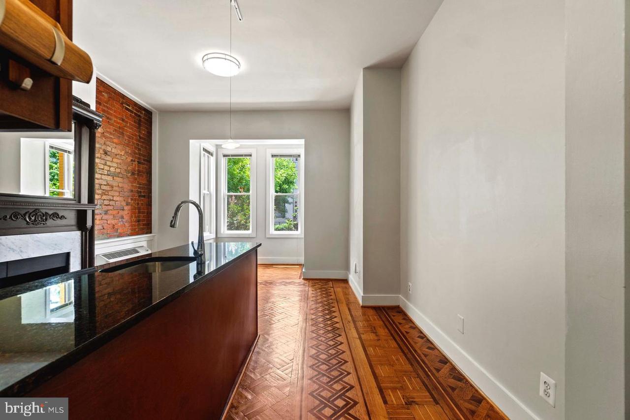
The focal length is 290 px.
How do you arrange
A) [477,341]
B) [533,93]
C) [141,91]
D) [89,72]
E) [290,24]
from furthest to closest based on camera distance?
[141,91] > [290,24] > [477,341] > [533,93] > [89,72]

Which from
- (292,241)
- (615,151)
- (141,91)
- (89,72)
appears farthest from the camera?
(292,241)

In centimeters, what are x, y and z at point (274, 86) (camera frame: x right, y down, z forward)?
(-59, -181, 426)

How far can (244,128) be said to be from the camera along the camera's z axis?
5246 millimetres

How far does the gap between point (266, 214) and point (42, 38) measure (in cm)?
599

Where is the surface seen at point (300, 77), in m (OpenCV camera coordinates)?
(-0.19, -1.81, 3.98)

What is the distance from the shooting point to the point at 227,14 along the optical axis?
2.68 meters

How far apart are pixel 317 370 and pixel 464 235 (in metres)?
1.48

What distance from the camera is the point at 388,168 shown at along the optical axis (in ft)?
12.1

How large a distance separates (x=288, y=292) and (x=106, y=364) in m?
3.66

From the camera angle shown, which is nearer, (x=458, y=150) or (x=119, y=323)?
(x=119, y=323)

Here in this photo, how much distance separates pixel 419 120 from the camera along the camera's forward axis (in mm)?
3096

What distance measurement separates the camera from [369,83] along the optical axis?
3727 millimetres

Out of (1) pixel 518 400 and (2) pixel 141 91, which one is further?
(2) pixel 141 91

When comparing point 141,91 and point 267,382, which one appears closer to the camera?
point 267,382

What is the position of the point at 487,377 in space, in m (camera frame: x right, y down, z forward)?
(1.09, 1.06, 1.83)

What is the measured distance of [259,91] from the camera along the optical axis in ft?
14.6

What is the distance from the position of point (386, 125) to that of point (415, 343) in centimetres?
251

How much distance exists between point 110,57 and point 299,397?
4.11 m

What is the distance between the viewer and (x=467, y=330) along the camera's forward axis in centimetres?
208

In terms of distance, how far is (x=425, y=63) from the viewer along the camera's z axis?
291 cm

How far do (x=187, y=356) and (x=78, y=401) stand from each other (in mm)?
576

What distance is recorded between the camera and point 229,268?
182 centimetres
